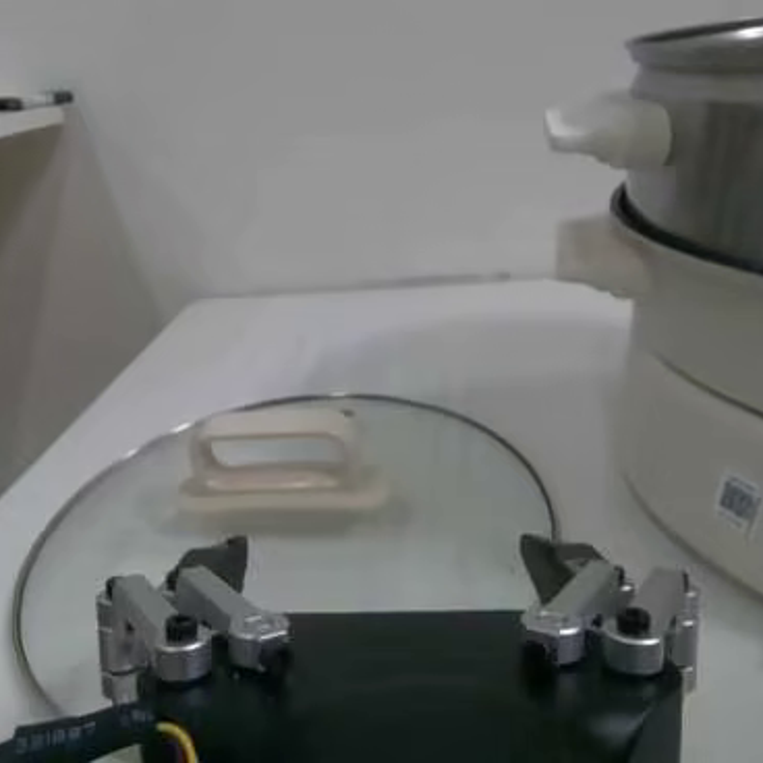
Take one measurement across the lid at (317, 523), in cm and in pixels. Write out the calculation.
Physical span: about 28.6 cm
Edges: (17, 594), (534, 472)
Span in the image = sqrt((534 - 17)^2 + (594 - 472)^2) = 531 px
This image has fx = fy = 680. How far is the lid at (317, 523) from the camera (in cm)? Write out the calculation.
Depth = focal length * physical span / span in the image = 680 * 28.6 / 531 = 36.6 cm
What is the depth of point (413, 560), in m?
0.337
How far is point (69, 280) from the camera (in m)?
0.751
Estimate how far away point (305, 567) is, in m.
0.342
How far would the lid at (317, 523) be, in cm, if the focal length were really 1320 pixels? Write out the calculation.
Depth = focal length * physical span / span in the image = 1320 * 28.6 / 531 = 71.1 cm
